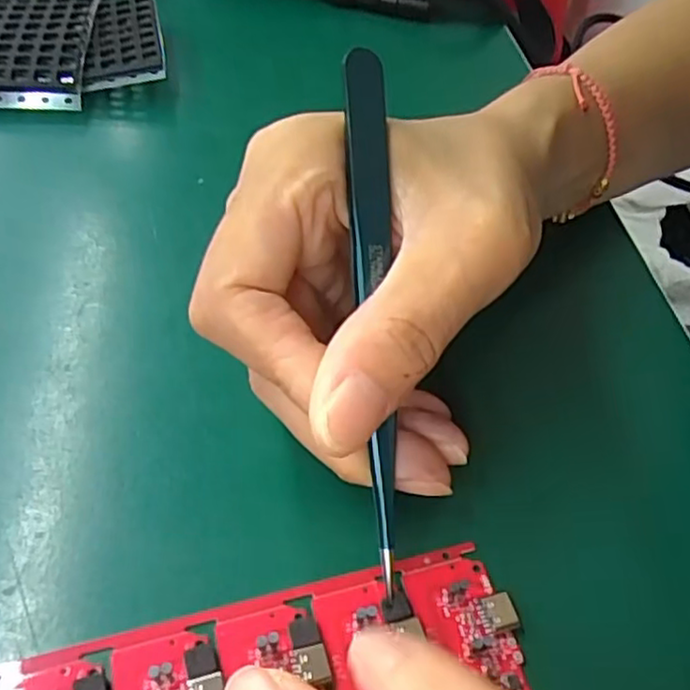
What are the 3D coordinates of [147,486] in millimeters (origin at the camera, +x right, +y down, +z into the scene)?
(-51, 36, 173)

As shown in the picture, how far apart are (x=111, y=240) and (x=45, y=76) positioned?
95 millimetres

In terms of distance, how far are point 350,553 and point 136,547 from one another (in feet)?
0.169

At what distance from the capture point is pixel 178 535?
0.542ft

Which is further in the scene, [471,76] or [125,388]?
[471,76]

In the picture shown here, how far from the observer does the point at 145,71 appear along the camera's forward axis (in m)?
0.288

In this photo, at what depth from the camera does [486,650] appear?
15.3 centimetres

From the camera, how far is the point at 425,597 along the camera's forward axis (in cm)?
16.0

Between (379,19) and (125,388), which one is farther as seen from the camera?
(379,19)

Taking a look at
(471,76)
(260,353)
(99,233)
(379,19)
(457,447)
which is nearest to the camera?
(260,353)

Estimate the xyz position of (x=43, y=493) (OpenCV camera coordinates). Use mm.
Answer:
(-75, 37, 169)

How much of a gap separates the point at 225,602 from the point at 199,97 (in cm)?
22.0

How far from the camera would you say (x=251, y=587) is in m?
0.158

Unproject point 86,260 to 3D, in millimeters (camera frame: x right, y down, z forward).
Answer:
(-86, -28, 225)

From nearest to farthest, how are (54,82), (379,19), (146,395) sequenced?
1. (146,395)
2. (54,82)
3. (379,19)

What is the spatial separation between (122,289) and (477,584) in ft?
0.461

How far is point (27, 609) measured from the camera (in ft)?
0.495

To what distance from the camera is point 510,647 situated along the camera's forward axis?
0.153 meters

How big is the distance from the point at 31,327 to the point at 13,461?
0.155ft

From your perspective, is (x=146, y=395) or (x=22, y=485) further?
(x=146, y=395)

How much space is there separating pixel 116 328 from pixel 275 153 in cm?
8.6

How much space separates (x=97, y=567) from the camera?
158 millimetres

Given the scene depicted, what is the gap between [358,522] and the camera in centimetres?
17.0
